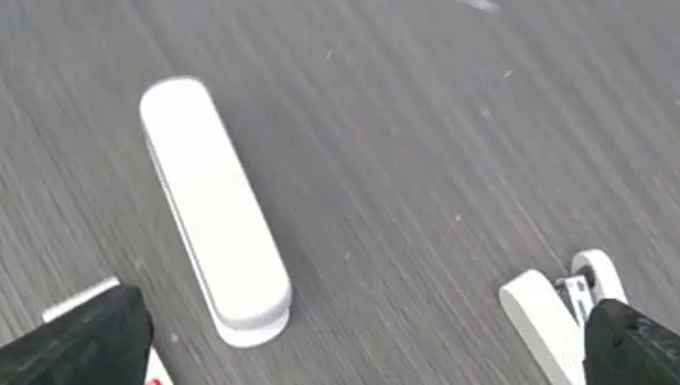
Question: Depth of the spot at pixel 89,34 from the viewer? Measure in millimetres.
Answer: 370

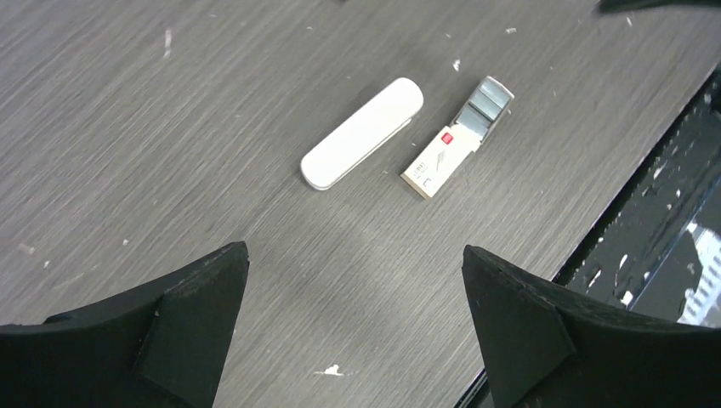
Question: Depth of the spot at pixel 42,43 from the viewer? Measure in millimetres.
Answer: 277

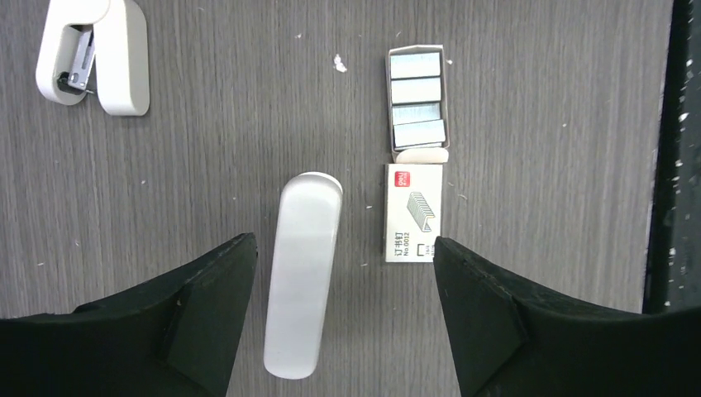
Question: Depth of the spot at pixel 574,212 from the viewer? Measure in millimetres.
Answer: 214

